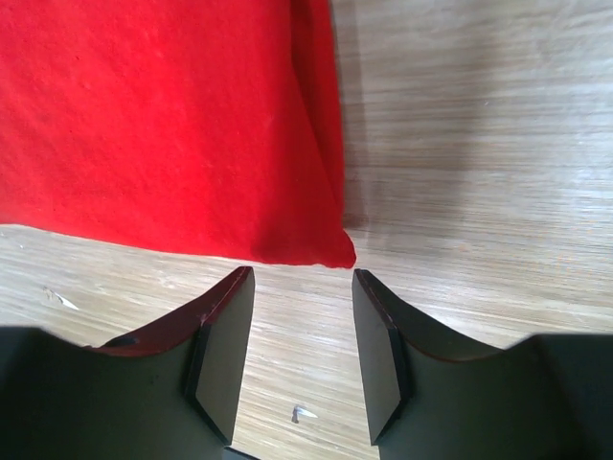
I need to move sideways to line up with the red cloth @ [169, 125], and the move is 5.3 cm left.
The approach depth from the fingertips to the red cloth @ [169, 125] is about 4.6 cm.
